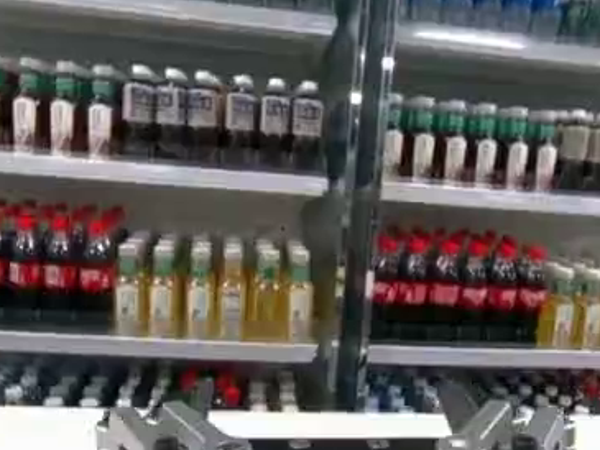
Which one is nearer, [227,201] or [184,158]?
[184,158]

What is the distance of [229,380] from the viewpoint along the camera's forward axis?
1.200 meters

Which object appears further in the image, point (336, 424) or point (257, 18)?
point (257, 18)

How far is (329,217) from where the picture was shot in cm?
116.0

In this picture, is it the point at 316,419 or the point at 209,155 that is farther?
the point at 209,155

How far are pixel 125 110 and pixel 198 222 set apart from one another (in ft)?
1.269

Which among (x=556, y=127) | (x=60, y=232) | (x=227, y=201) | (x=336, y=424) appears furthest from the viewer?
(x=227, y=201)

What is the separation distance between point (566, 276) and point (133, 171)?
3.267 feet

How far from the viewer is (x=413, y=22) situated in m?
1.278

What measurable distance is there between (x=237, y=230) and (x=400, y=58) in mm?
594

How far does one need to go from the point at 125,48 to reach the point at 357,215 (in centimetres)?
76.7

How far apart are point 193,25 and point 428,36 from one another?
1.723 feet

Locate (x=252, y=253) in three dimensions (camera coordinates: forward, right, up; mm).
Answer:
(1233, -109, -66)

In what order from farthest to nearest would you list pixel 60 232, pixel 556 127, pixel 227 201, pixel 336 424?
pixel 227 201 > pixel 556 127 > pixel 60 232 > pixel 336 424

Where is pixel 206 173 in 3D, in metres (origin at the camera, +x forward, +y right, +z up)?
(1.125, -0.193, 0.105)

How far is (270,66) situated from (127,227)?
55.3cm

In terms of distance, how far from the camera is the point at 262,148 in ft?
3.948

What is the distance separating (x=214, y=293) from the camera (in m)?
1.166

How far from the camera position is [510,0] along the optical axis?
1.294 meters

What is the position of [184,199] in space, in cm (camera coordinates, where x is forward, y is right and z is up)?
(142.7, -30.2, 6.6)

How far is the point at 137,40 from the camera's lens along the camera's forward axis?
4.521 ft

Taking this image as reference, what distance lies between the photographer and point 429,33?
1257 mm

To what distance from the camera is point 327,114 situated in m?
1.214
